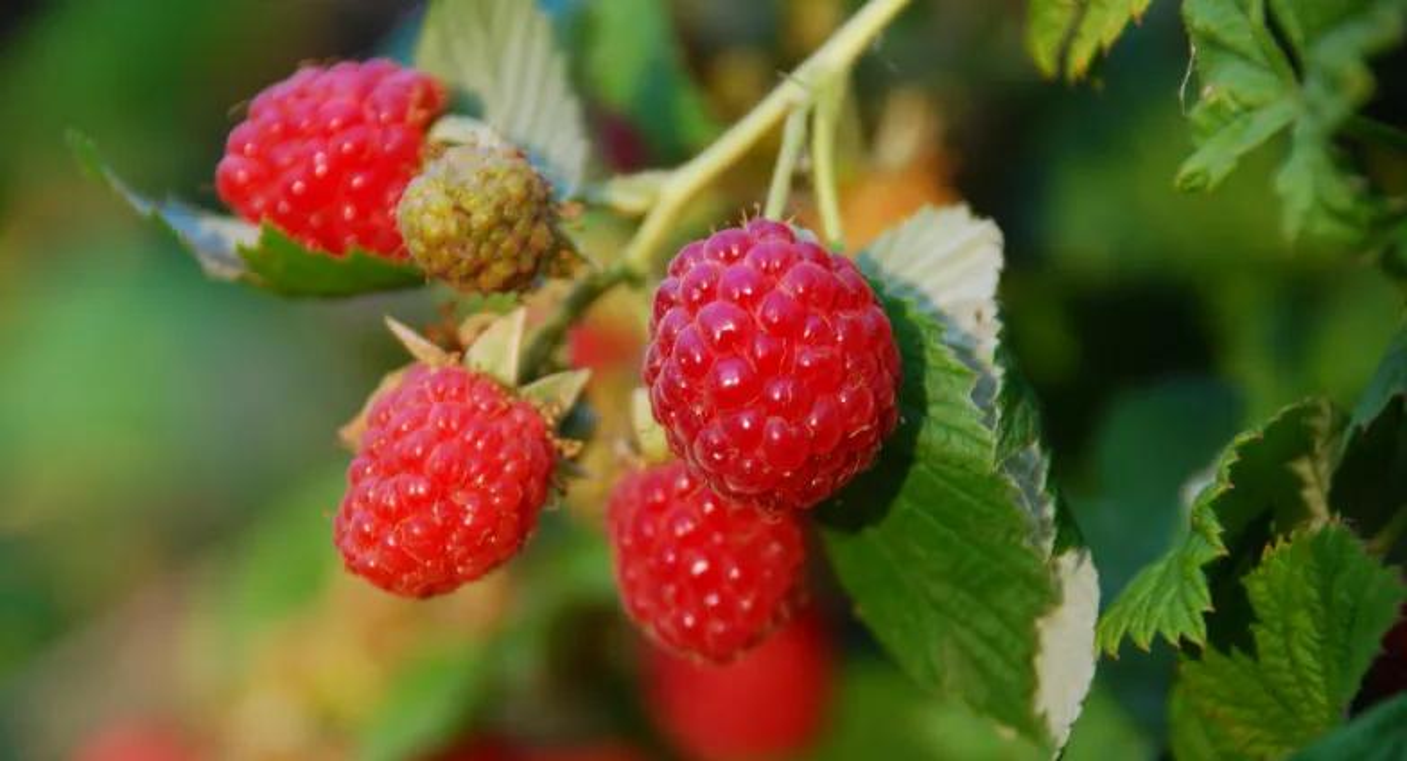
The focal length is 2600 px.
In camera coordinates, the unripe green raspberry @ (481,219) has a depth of 7.4 inches.
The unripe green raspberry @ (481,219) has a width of 0.4 inches.
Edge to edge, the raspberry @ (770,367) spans 0.7 inches.
